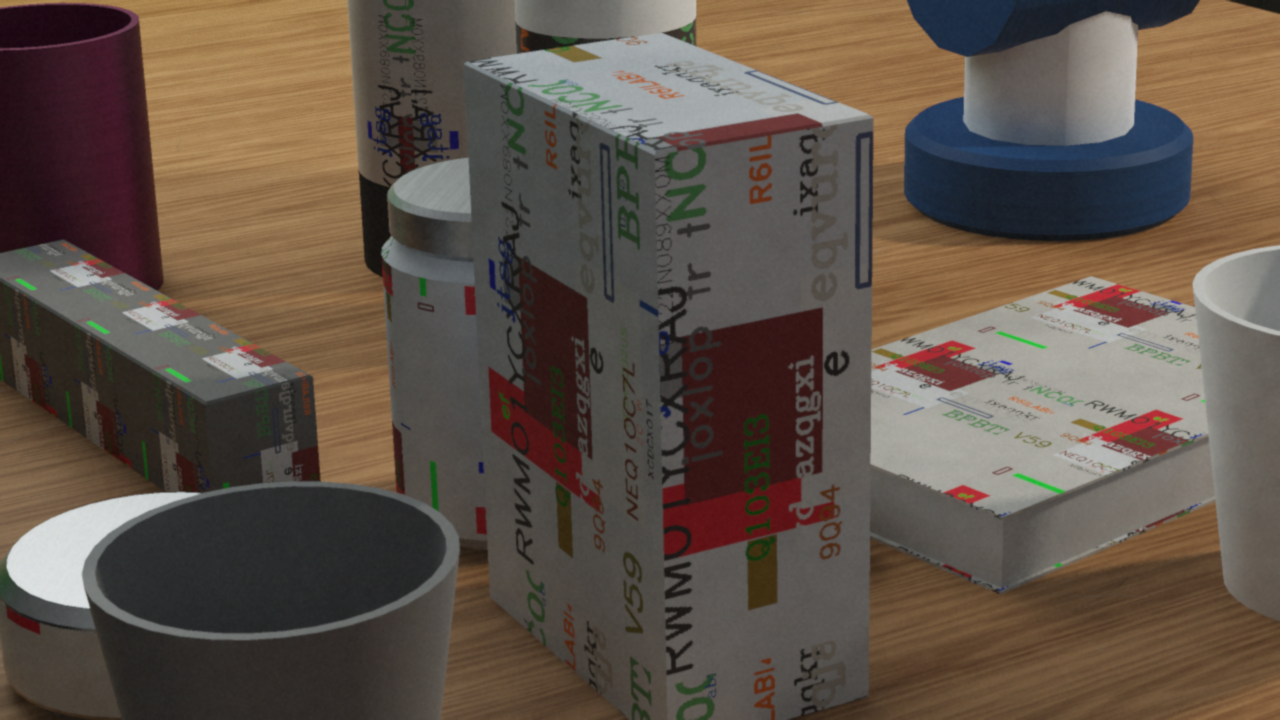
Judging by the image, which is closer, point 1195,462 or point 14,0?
point 1195,462

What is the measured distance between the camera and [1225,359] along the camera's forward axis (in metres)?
0.700

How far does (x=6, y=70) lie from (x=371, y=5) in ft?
0.464

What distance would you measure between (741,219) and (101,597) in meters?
0.178

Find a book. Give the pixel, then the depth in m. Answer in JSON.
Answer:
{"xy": [1038, 432], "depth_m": 0.792}

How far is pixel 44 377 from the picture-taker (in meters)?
0.891

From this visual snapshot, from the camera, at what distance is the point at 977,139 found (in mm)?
1075

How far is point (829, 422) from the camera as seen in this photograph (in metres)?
0.649

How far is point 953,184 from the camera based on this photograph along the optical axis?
1063mm

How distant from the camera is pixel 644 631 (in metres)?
0.655

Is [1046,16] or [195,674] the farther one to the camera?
[1046,16]

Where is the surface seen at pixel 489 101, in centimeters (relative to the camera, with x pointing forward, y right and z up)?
(68.0, -4.0, 6.9)

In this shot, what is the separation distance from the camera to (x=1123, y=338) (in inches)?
34.27

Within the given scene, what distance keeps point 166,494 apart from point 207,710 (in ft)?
0.648

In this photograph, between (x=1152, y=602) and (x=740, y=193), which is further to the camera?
(x=1152, y=602)

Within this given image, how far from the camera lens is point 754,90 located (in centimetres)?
65.2

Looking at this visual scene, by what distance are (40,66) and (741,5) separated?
0.614m

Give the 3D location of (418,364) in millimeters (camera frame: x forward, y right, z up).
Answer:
(761, -67, -1)
